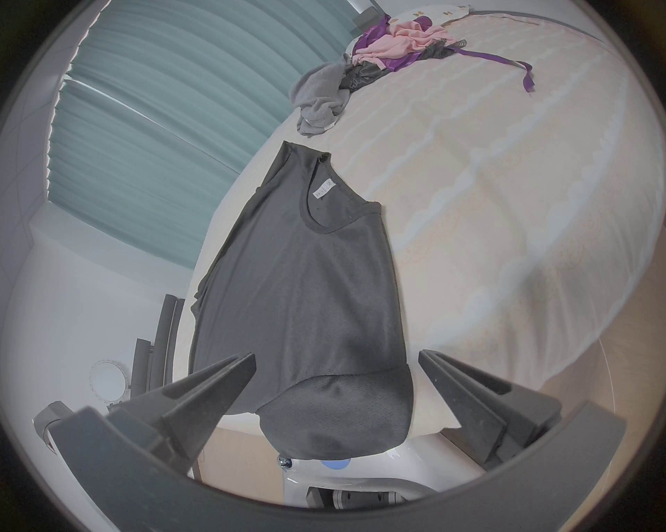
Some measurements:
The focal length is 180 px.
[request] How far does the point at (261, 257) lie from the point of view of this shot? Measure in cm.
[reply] 28.4
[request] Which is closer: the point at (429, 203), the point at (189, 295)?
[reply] point at (429, 203)
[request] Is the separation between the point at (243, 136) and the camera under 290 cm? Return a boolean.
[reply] True
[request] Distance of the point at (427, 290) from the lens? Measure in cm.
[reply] 11.2
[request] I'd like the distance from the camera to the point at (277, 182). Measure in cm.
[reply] 36.6
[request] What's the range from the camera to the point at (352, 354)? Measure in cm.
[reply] 12.2
